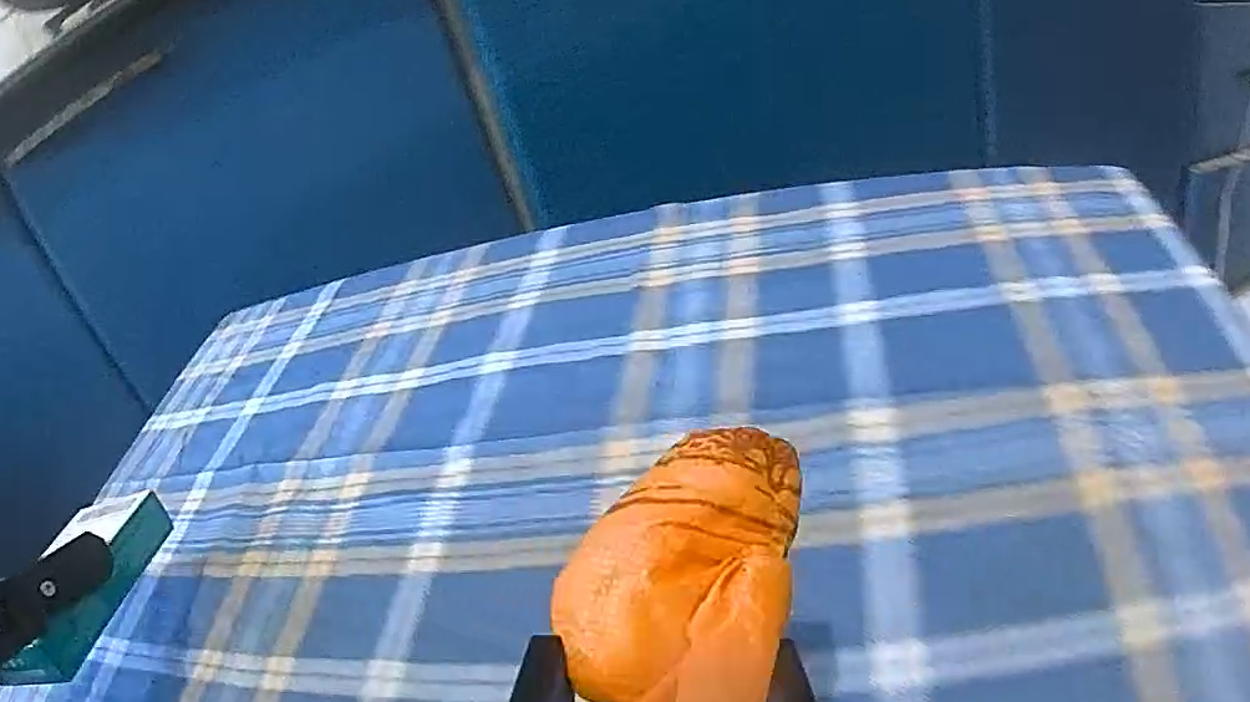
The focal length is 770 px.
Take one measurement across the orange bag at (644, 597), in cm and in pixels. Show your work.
Actual size ≈ 3.9 cm
Endpoints: (554, 589), (788, 612)
Size in pixels = √((788 - 554)² + (612 - 589)²) = 235 px
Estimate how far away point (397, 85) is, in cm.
49.6
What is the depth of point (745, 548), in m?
0.122
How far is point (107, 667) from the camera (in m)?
0.255
